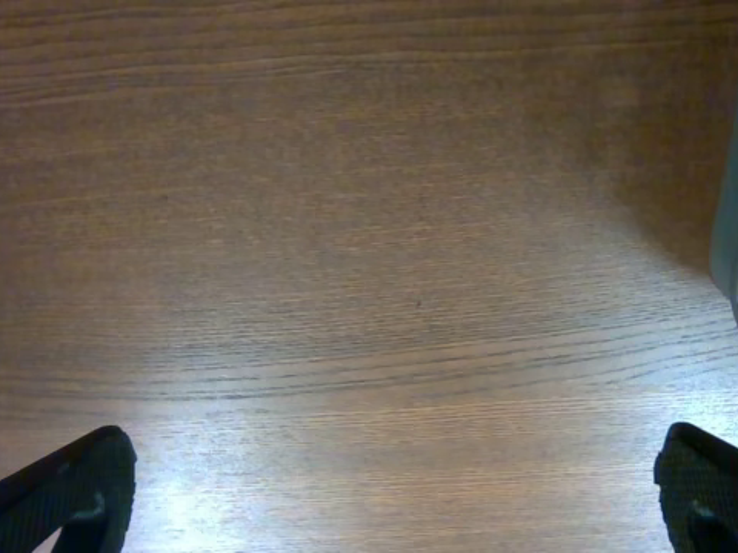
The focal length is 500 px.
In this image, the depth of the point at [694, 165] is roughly 8.6in.
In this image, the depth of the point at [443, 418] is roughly 11.0in.
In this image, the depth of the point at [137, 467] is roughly 3.6in.
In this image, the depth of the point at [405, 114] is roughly 8.9in.
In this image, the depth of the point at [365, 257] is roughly 9.9in.
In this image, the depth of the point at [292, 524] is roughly 12.4in.
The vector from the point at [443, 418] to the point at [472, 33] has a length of 7.7in.
